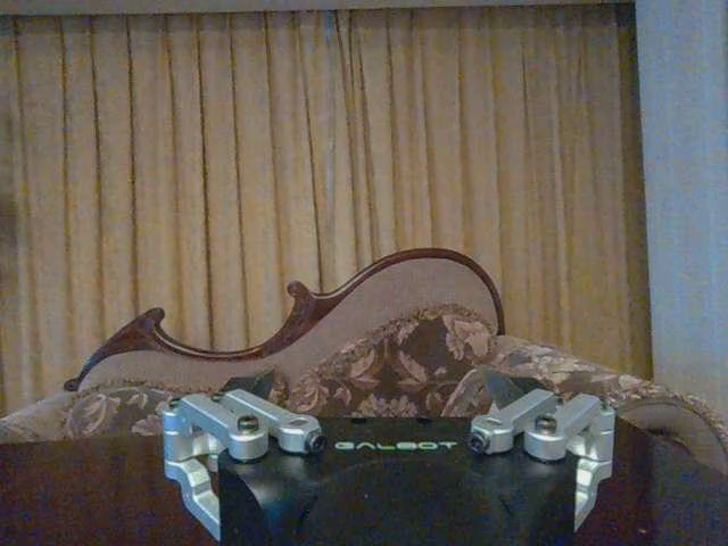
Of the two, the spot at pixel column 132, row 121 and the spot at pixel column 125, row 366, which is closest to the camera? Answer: The spot at pixel column 125, row 366.
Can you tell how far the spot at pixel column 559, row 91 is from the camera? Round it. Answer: 2.3 m.
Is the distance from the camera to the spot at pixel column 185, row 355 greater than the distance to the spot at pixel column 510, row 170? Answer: Nope.
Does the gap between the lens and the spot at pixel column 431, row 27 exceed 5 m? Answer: Nope.
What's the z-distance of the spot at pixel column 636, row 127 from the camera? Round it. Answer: 2.3 m.
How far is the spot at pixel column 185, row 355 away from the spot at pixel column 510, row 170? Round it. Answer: 1.8 m.
